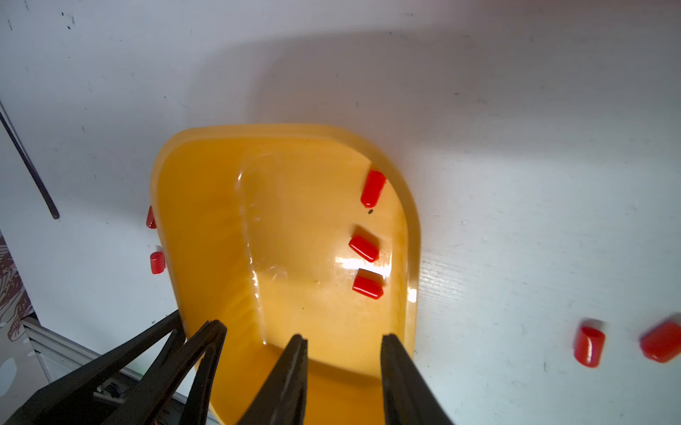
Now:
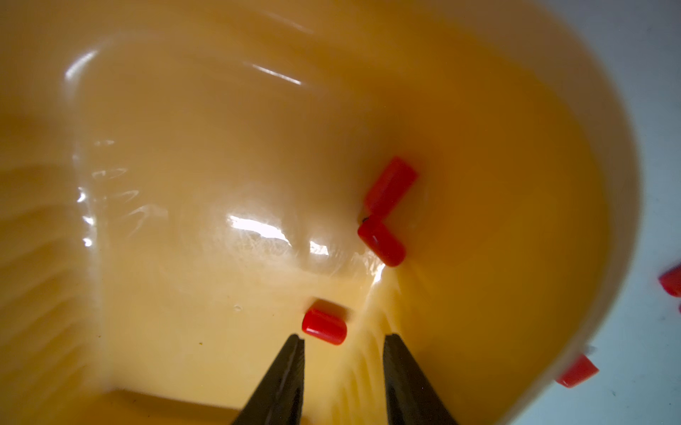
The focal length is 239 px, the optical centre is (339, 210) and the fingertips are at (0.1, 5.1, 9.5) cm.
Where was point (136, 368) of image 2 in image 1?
[275, 333]
